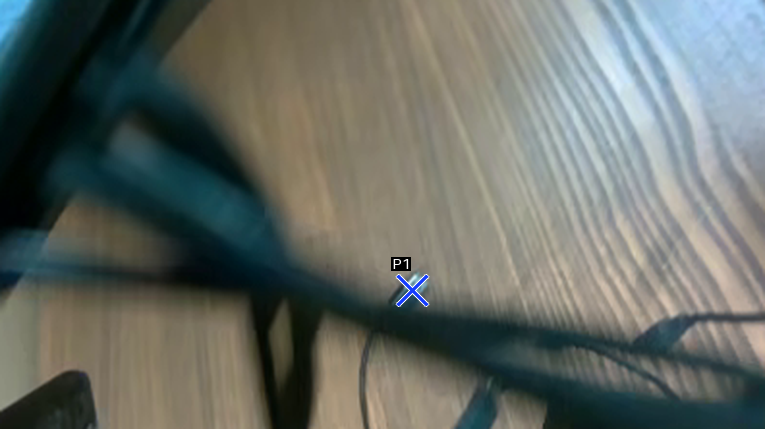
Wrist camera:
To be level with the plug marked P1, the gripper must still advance 30.3 cm.
